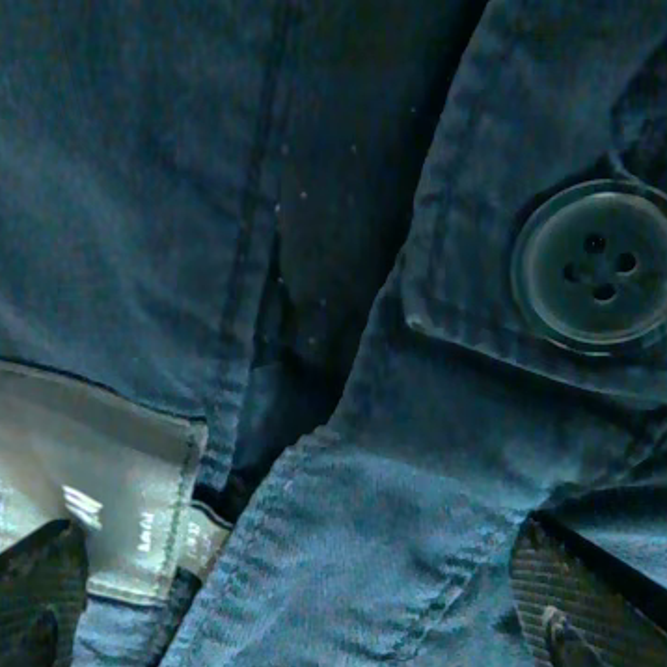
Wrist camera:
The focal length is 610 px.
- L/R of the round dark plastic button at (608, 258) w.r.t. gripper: right
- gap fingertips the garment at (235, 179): 5.8 cm
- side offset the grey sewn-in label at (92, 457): left 2.8 cm
